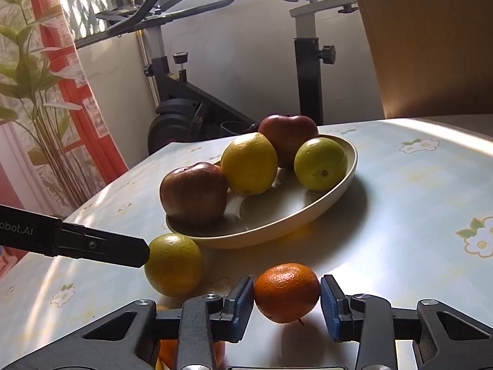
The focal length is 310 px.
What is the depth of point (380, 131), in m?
0.379
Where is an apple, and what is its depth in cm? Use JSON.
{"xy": [288, 133], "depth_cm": 31.6}
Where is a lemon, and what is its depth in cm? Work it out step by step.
Pixel: (249, 162)
Opposite edges: (238, 136), (262, 192)
Apparent span = √((262 - 238)² + (192 - 136)²) = 61 px
Actual span ≈ 6.1 cm
Depth = focal length × actual span / apparent span = 310 × 6.1 / 61 = 31.0 cm
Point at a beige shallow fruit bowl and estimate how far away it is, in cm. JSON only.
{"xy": [254, 217], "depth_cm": 28.4}
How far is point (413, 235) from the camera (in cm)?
20.2
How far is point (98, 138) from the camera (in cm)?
86.3
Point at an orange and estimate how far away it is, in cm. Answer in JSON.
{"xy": [288, 289], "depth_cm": 13.3}
